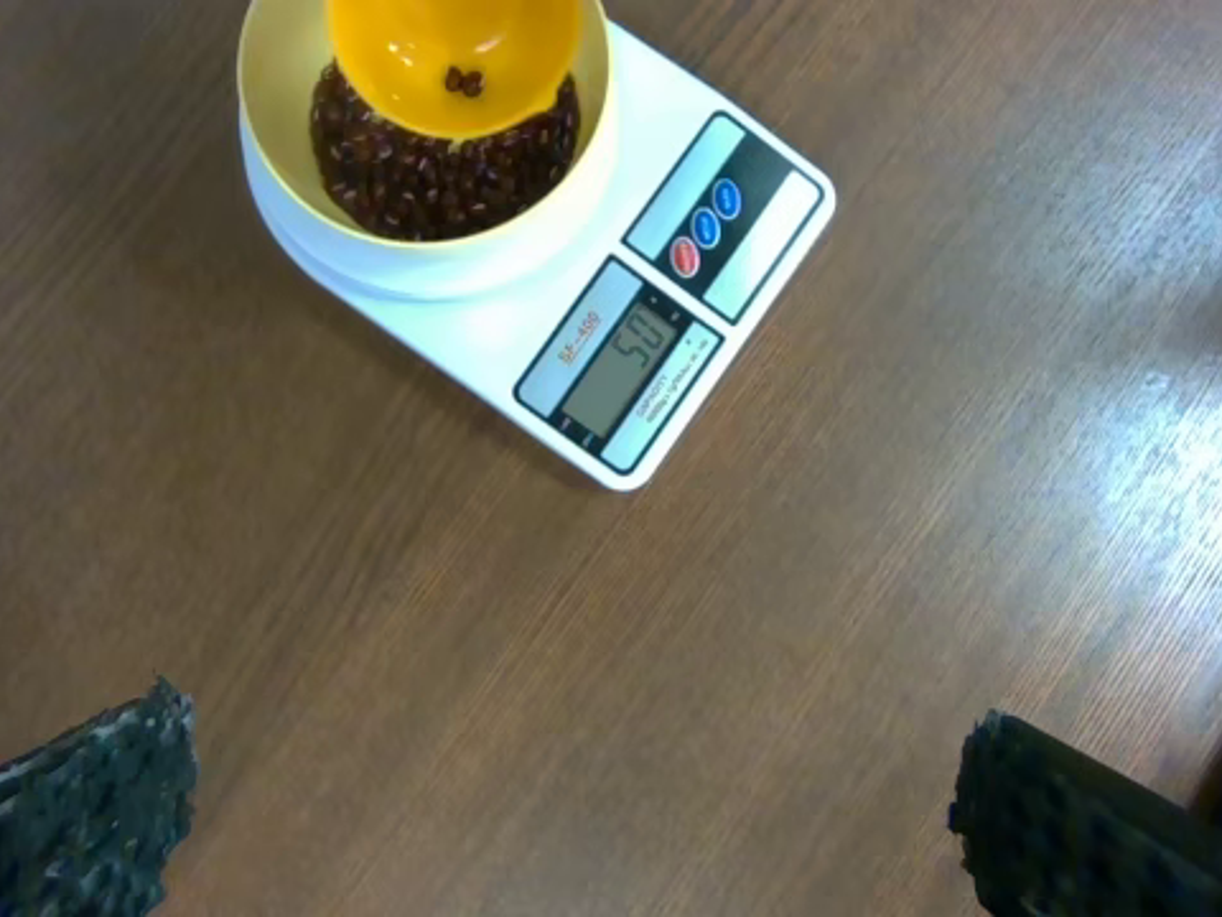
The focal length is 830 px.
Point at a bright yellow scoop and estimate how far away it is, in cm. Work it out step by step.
Pixel: (528, 64)
Edges: (342, 70), (566, 70)
Apparent size = 566 - 342 = 224 px
True size ≈ 5.9 cm
Distance from the camera = focal length * true size / apparent size = 830 * 5.9 / 224 = 21.9 cm
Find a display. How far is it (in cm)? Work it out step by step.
Pixel: (642, 340)
Edges: (581, 424), (658, 317)
Apparent size = sqrt((658 - 581)^2 + (424 - 317)^2) = 132 px
True size ≈ 5.1 cm
Distance from the camera = focal length * true size / apparent size = 830 * 5.1 / 132 = 32.1 cm
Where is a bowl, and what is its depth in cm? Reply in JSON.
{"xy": [449, 268], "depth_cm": 28.8}
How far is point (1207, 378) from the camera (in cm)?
34.1
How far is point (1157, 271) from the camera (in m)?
0.345
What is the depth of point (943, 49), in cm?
35.4
